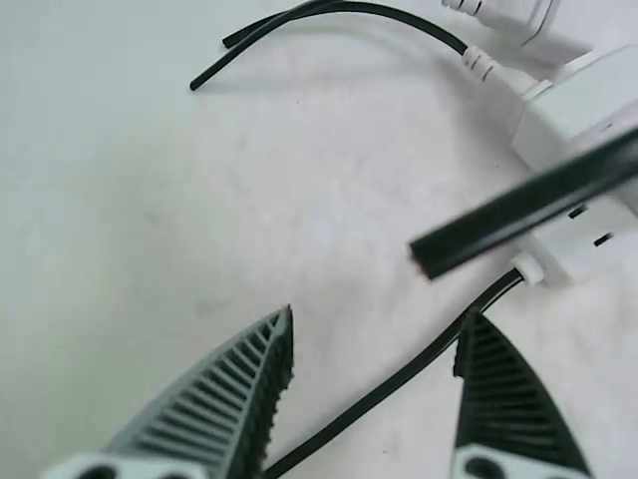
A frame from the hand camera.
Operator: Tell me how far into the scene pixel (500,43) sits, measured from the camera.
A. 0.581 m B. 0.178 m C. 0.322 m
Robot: B
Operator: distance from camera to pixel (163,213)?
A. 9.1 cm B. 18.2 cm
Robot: B
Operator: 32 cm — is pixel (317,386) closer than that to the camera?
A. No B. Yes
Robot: B
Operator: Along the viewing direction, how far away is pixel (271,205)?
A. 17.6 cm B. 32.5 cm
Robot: A
